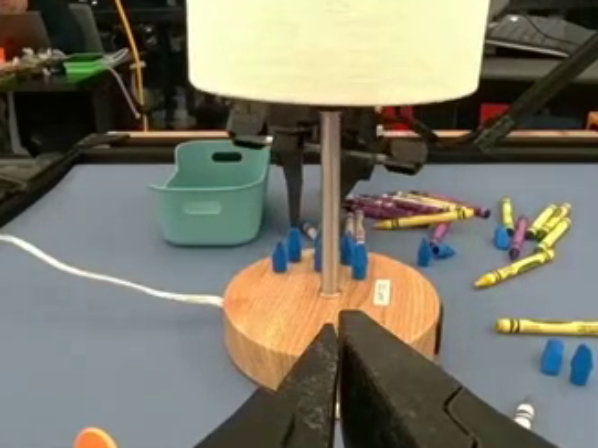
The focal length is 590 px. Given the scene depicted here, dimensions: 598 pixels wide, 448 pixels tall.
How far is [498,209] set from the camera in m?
0.60

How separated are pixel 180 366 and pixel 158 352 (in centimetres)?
2.4

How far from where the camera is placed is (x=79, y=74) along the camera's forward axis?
2.15 metres

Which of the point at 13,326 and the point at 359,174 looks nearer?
the point at 13,326

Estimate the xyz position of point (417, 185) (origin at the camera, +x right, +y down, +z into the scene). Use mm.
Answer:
(131, -42, 668)

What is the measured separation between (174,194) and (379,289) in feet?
0.67

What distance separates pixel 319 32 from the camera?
0.836 feet

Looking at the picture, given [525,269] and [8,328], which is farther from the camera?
[525,269]

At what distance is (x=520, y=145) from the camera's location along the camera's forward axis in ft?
2.53

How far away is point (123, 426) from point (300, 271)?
0.16 m

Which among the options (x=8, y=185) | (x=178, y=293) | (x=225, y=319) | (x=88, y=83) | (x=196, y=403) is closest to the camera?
(x=196, y=403)

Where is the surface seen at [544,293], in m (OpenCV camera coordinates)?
(0.182, 0.052, 0.449)

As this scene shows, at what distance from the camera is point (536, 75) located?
1.01 metres

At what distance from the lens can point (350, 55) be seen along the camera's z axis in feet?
0.85

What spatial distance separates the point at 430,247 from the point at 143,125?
201.5 cm

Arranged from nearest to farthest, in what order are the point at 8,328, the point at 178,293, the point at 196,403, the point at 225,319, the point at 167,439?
the point at 167,439 < the point at 196,403 < the point at 225,319 < the point at 8,328 < the point at 178,293

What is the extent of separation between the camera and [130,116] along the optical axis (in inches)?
92.85

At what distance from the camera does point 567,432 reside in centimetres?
31.9

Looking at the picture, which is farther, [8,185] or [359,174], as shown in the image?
[8,185]

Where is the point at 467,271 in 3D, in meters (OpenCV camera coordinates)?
(0.134, 0.038, 0.483)

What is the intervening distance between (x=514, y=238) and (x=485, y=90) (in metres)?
0.57

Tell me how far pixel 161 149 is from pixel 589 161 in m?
0.54

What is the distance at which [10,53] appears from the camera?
236.4cm
